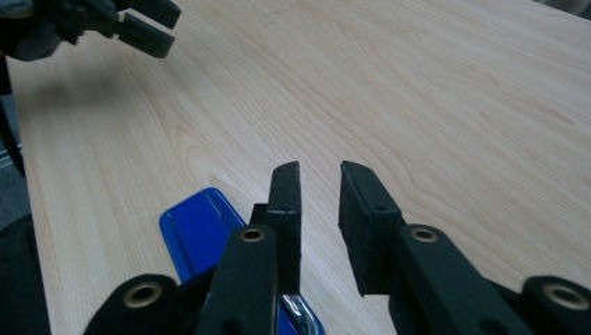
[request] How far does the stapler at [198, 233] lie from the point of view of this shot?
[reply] It's about 19.9 cm away.
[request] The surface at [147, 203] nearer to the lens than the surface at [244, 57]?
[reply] yes
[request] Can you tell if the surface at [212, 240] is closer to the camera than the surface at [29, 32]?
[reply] yes
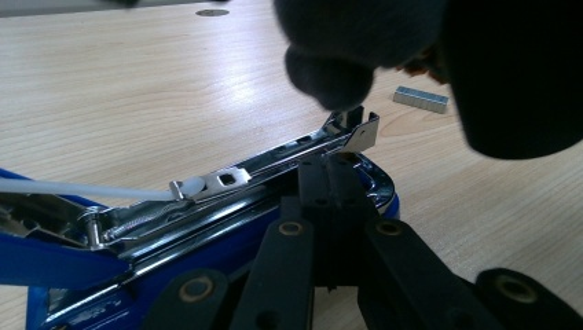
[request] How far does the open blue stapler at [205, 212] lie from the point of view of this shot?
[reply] It's about 8.3 cm away.
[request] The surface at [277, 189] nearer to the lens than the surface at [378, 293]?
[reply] no
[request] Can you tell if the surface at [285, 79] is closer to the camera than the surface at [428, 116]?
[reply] no
